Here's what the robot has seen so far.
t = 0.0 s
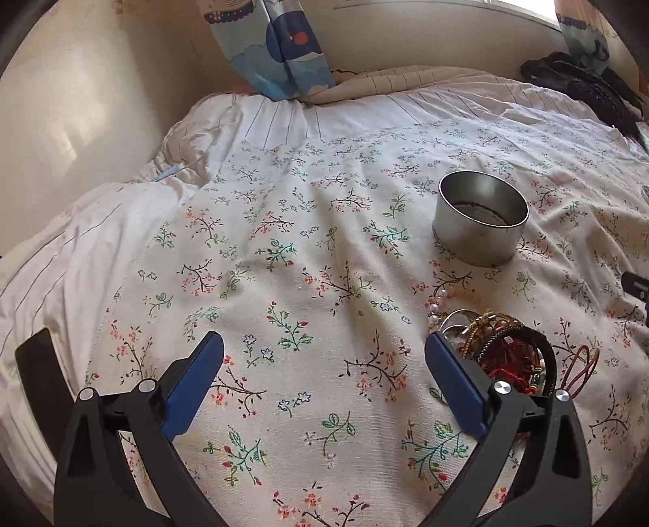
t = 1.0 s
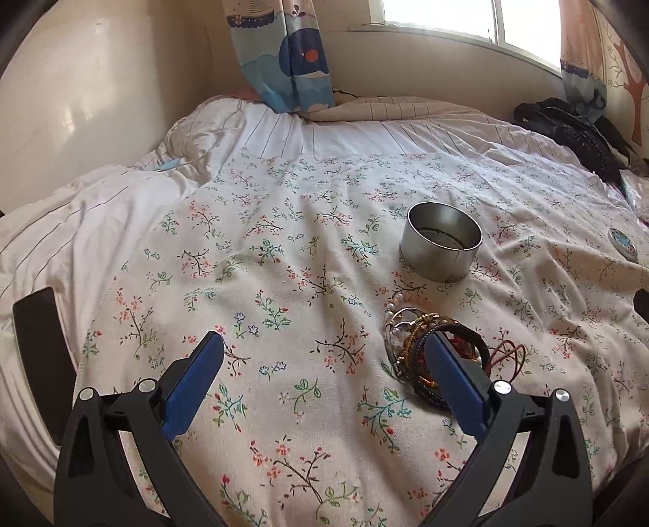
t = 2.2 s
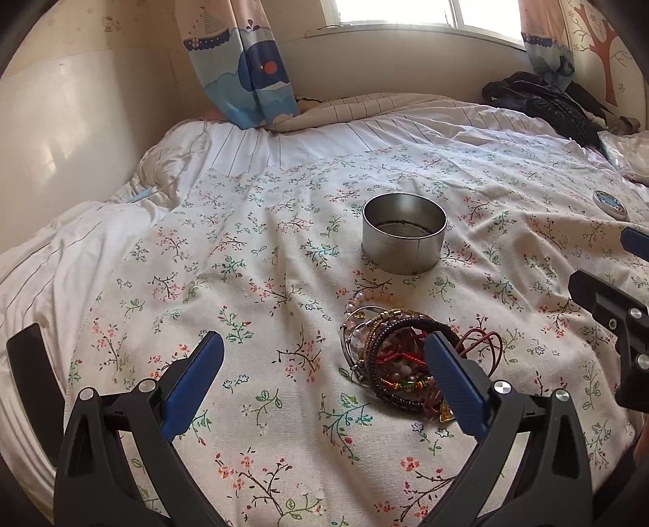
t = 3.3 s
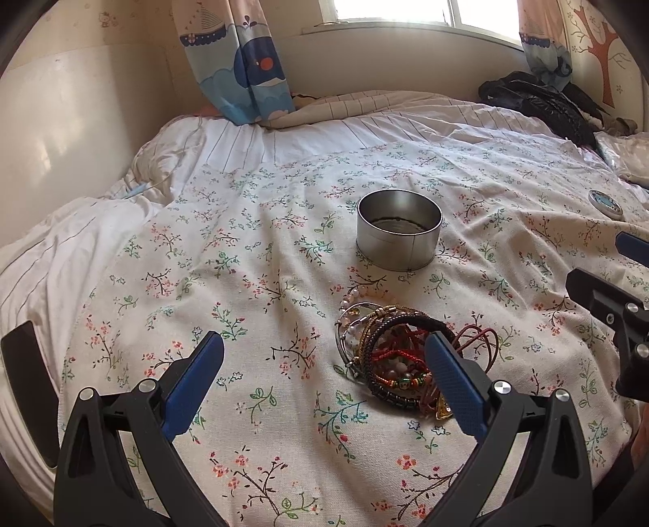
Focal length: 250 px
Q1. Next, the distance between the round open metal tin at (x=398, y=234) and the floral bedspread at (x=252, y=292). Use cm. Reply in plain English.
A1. It comes to 16.9 cm.

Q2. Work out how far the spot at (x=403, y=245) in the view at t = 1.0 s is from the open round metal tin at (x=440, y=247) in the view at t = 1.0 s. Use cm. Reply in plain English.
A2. Looks like 5.8 cm.

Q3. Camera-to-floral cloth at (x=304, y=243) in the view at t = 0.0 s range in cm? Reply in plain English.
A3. Looks like 28.9 cm.

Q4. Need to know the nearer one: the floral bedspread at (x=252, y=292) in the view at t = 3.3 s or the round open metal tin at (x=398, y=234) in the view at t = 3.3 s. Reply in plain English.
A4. The closer one is the round open metal tin.

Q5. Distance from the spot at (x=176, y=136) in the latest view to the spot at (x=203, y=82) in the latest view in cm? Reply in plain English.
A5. They're about 29.5 cm apart.

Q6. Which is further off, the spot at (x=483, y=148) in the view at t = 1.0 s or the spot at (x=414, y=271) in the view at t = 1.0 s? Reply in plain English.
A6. I think the spot at (x=483, y=148) in the view at t = 1.0 s.

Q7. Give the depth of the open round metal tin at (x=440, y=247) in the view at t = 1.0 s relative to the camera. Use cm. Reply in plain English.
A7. I'd estimate 24.2 cm.

